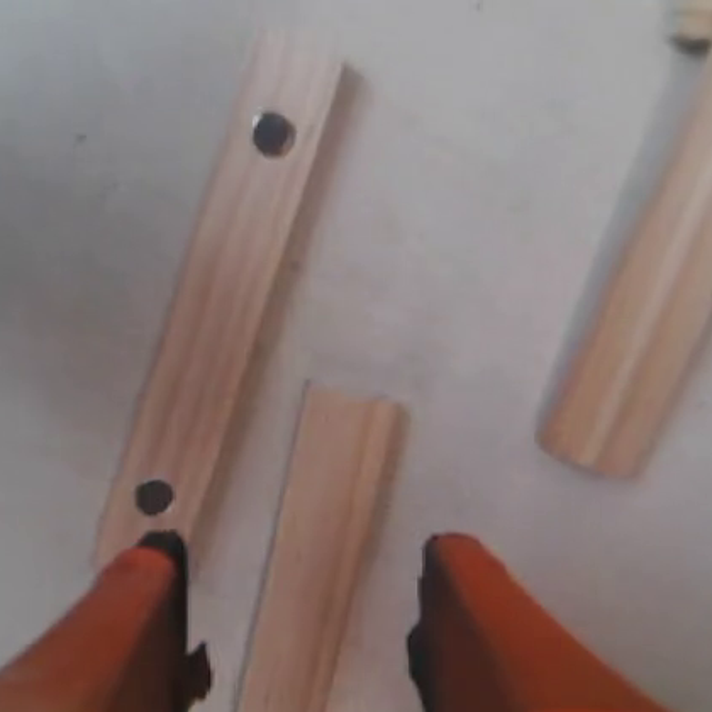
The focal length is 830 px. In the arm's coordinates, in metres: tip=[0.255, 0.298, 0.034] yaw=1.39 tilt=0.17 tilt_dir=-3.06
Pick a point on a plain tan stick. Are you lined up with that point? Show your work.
Plain tan stick: pixel (321, 561)
Where the gripper would land: (318, 486)
Gap right in the image ≈ 0.001 m
Gap up in the image ≈ -0.015 m
Image right, in the arm's axes = (cos(yaw), sin(yaw)) = (cos(1.39), sin(1.39)) = (0.180, 0.984)
Image up, in the arm's axes = (-sin(yaw), cos(yaw)) = (-0.984, 0.180)
Move = gap right * image right + gap up * image up = 0.001 * (0.180, 0.984) + (-0.015) * (-0.984, 0.180) = (0.015, -0.002) m
New position = tip + move = (0.255, 0.298) + (0.015, -0.002) = (0.270, 0.296) m
Distance to move = sqrt(0.015^2 + (-0.002)^2) = 0.015 m
Lined up (within 0.02 m)? 0.015 < 0.02, so yes
